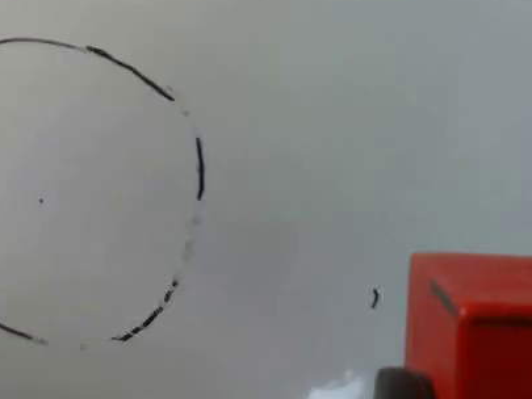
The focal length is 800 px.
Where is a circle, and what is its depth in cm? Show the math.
Location: (49, 164)
Endpoints: (20, 336), (67, 44)
Apparent size = sqrt((67 - 20)^2 + (336 - 44)^2) = 296 px
Actual size ≈ 13.3 cm
Depth = focal length * actual size / apparent size = 800 * 13.3 / 296 = 35.9 cm
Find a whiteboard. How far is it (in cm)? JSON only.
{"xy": [402, 78], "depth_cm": 38.8}
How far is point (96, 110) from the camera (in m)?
0.37
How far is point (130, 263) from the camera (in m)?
0.36
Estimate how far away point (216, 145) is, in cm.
37.0
